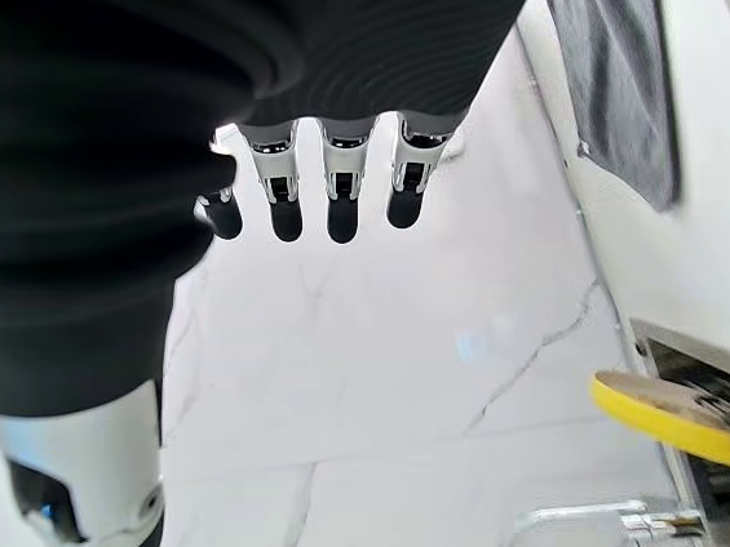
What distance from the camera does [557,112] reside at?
2.551 feet

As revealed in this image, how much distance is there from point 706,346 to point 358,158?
0.43 m

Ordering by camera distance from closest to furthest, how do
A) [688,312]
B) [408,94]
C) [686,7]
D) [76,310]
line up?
[76,310], [408,94], [686,7], [688,312]

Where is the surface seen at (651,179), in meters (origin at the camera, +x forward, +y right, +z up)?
(0.417, 0.272, 0.089)

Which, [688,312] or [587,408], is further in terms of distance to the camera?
[587,408]

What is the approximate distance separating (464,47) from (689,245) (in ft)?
1.34

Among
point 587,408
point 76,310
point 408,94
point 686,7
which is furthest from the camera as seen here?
point 587,408

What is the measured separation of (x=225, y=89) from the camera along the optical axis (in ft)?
0.19

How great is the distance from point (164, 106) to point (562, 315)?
821mm

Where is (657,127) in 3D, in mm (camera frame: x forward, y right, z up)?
(369, 244, 123)

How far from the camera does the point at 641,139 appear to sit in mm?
410

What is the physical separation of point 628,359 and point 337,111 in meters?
0.81

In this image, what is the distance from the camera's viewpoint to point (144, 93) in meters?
0.05

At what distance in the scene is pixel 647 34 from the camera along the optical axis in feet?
1.12

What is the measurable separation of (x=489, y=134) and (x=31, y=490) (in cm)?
87.8

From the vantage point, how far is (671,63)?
0.33m

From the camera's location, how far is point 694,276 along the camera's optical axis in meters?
0.39

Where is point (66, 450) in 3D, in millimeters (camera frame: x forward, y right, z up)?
(63, -50, -30)

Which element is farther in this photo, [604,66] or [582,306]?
[582,306]

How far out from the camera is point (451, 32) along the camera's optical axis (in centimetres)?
7.7

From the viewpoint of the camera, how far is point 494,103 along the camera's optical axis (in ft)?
2.73

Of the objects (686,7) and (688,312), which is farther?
(688,312)

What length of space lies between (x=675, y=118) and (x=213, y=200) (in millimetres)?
369
